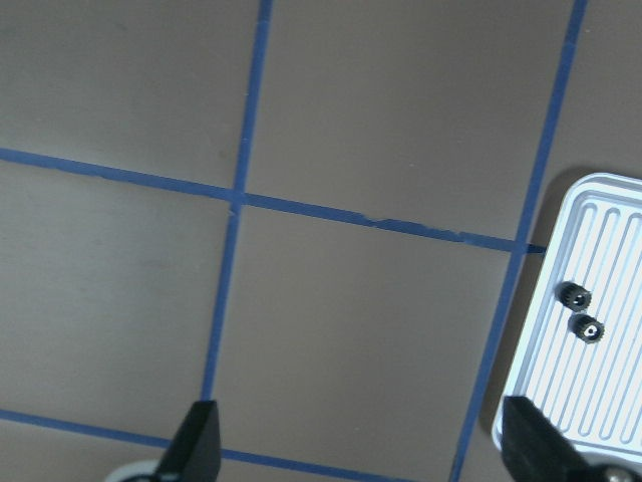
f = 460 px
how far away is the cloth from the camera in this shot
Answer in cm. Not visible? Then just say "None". None
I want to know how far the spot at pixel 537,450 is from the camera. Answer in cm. ~12.1 centimeters
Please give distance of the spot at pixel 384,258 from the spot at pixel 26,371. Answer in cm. ~34.0 centimeters
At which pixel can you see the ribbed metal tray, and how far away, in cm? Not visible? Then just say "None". 532,340, 40.5 centimeters
